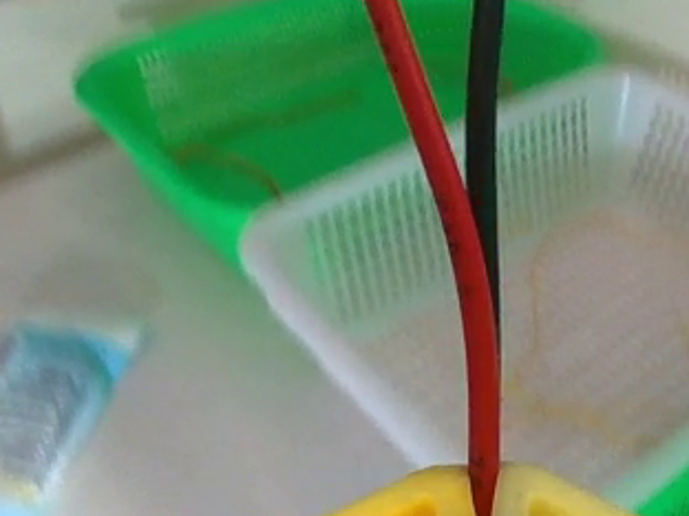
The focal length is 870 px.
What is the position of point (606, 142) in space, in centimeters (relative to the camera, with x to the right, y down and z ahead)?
(20.0, -8.9, 64.2)

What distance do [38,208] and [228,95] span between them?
176mm

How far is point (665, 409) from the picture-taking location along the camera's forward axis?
512mm

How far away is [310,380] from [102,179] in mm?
278

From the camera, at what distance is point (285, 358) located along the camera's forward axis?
1.868ft

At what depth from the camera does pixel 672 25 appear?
0.647 meters

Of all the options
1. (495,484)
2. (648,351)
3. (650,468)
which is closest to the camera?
(495,484)

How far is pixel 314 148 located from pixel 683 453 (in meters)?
0.444

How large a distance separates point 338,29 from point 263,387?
378mm

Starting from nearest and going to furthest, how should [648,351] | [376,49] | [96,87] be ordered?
[648,351]
[96,87]
[376,49]

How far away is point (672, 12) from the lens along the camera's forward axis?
641 mm

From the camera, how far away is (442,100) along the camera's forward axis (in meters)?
0.776

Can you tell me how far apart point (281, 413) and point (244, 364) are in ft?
0.155

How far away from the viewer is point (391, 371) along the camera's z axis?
54.8 cm

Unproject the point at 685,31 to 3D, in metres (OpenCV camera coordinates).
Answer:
(0.266, -0.177, 0.640)

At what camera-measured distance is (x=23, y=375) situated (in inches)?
21.43

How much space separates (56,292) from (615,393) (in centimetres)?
37.8

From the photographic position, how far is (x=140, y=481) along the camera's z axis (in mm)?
506

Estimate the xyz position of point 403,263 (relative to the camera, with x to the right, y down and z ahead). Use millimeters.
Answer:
(40, 3, 577)

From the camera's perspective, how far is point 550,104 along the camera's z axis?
599 millimetres

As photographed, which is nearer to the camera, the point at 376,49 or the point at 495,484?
the point at 495,484

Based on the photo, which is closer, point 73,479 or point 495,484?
point 495,484
